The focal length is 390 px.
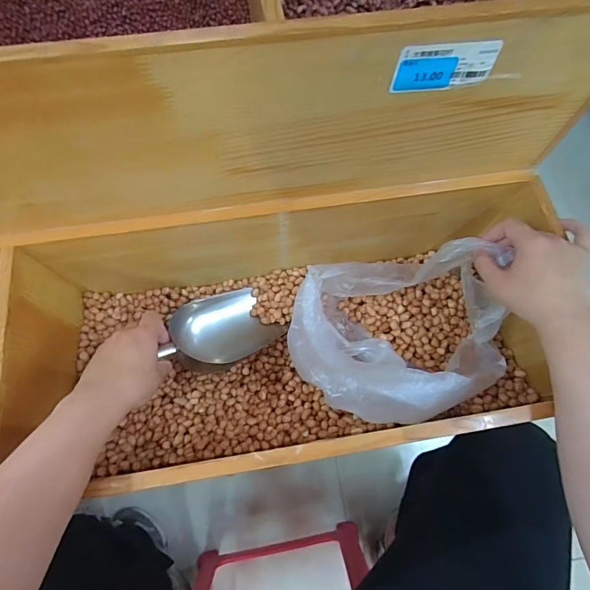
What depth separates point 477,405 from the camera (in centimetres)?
50.6

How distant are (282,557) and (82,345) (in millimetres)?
668

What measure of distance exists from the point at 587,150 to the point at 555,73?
4.227ft

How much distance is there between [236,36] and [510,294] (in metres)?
0.335

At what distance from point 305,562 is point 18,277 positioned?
81.2 centimetres

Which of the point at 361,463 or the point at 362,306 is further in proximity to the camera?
the point at 361,463

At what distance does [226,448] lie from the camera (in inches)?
18.40

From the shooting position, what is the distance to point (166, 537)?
2.932 ft

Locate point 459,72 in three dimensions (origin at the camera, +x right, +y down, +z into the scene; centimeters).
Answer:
(13.1, -17.6, 31.1)

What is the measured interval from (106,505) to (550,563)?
0.882 meters

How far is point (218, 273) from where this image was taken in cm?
56.2

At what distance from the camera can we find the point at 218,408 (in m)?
0.504

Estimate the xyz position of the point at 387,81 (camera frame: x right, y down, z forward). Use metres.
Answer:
(0.073, -0.169, 0.310)

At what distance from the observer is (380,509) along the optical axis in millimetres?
926

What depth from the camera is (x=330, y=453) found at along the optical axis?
347 mm

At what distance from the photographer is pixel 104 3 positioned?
43.4 centimetres

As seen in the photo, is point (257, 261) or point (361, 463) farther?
point (361, 463)

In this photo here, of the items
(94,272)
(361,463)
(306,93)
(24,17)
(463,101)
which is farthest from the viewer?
(361,463)

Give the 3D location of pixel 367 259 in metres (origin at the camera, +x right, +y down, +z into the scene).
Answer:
(0.111, -0.055, 0.604)

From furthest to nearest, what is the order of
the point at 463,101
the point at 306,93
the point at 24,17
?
1. the point at 24,17
2. the point at 463,101
3. the point at 306,93

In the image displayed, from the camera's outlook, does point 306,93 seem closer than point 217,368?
Yes

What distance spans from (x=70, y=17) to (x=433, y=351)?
57.4 cm

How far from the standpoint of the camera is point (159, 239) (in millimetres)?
468
